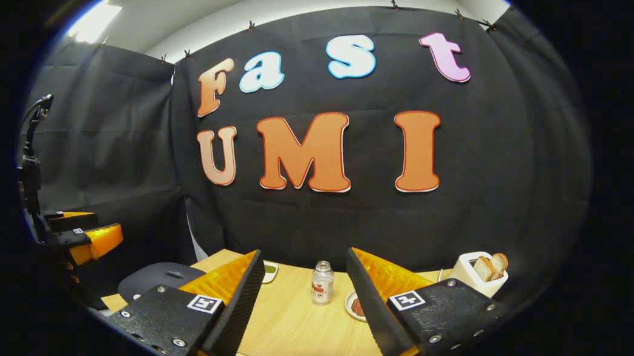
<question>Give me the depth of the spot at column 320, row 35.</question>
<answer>The distance from the camera to the spot at column 320, row 35 is 60 cm.</answer>
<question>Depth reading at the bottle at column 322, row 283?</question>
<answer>Looking through the camera, the bottle at column 322, row 283 is about 45 cm away.</answer>
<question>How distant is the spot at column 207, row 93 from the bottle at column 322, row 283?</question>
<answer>Straight-line distance, the bottle at column 322, row 283 to the spot at column 207, row 93: 107 cm.</answer>
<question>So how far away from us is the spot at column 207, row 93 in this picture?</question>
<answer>The camera is separated from the spot at column 207, row 93 by 80 cm.</answer>
